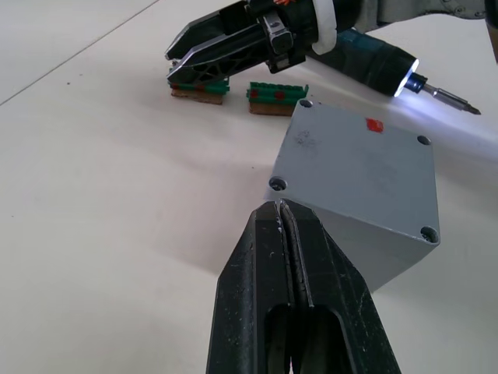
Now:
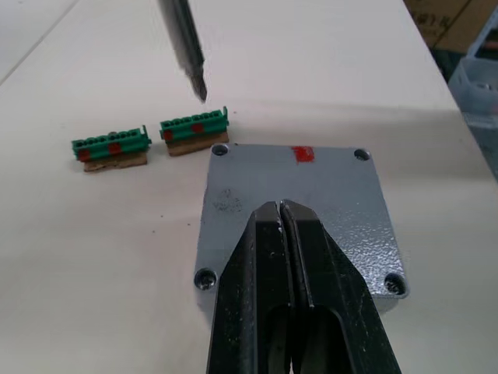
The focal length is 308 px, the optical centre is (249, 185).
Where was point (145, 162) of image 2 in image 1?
[221, 103]
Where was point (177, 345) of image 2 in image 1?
[212, 240]
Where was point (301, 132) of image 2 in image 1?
hidden
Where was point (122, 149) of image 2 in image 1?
[207, 86]
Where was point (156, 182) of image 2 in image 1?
[226, 121]
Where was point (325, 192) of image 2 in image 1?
[377, 143]
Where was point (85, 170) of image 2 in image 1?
[171, 94]
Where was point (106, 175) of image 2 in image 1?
[187, 104]
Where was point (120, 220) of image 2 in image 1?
[190, 139]
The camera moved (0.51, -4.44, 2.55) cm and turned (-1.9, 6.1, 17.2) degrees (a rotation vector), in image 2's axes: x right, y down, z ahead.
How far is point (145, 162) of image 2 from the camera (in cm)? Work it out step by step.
Match in image 1: (221, 103)
Lens distortion: small
Corrected for the turn = (221, 103) rotated by (1.9, -6.1, -17.2) degrees = (162, 108)
Disparity in y = 108 - 162 = -54 px
Pixels from centre = 108 - 185 = -77 px
Depth = (focal length · move down - pixels from centre · move ahead) / disparity = (308 · (-4.44) - (-77) · 2.55) / (-54) = (-1367.52 - (-196.35)) / (-54) = -1171.17 / (-54) = 21.7 cm
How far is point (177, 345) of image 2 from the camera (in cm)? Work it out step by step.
Match in image 1: (212, 240)
Lens distortion: small
Corrected for the turn = (212, 240) rotated by (1.9, -6.1, -17.2) degrees = (196, 244)
Disparity in y = 244 - 345 = -101 px
Pixels from centre = 244 - 185 = 59 px
Depth = (focal length · move down - pixels from centre · move ahead) / disparity = (308 · (-4.44) - 59 · 2.55) / (-101) = (-1367.52 - 150.45) / (-101) = -1517.97 / (-101) = 15.0 cm
